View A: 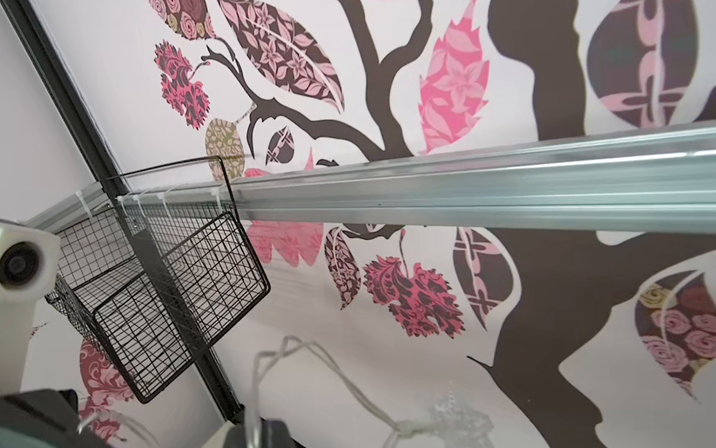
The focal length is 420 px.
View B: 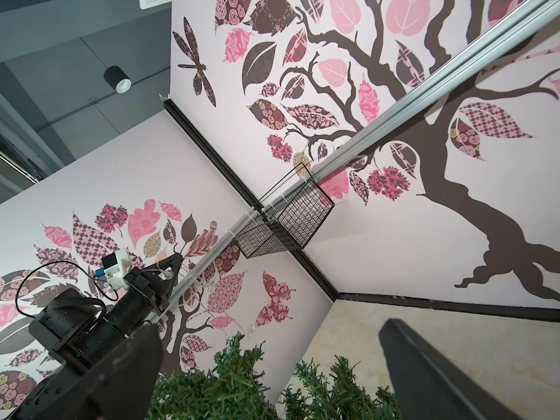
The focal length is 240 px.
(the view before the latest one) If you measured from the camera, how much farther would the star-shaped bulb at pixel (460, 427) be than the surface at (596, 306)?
That's about 0.129 m.

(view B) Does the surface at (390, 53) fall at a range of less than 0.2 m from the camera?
no

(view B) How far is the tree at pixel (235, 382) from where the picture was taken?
Approximately 0.201 m.

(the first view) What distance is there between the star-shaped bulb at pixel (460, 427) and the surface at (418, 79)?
My estimate is 0.302 m.

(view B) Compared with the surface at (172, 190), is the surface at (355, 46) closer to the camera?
yes

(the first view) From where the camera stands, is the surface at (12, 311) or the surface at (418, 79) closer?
Should be the surface at (12, 311).

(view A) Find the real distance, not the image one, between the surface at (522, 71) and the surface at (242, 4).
0.199 m or so.

